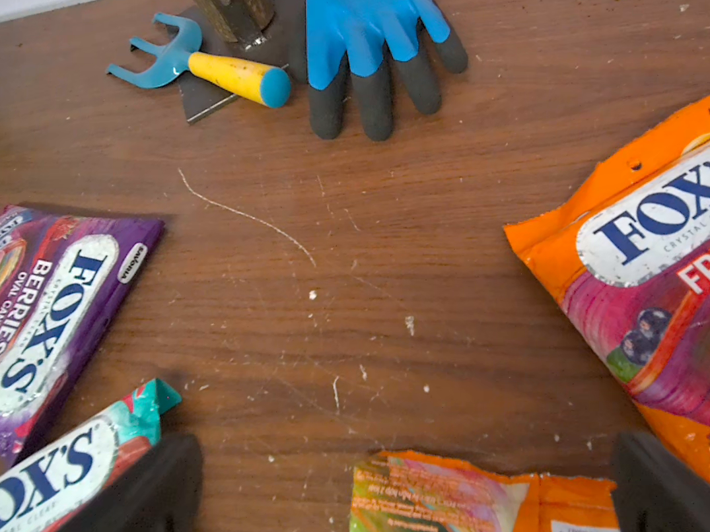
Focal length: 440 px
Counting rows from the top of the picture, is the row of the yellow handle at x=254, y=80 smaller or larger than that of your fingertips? smaller
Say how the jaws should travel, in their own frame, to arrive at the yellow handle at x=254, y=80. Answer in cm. 9.3cm left / 2.6cm up / 24.5cm forward
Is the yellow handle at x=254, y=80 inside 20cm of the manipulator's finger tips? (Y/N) N
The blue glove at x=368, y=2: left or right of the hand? left
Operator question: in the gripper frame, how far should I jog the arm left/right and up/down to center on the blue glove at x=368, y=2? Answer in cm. 1.6cm left / 6.8cm up
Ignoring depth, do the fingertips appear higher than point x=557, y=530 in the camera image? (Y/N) Y
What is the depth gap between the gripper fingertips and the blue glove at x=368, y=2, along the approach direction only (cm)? 29.2cm
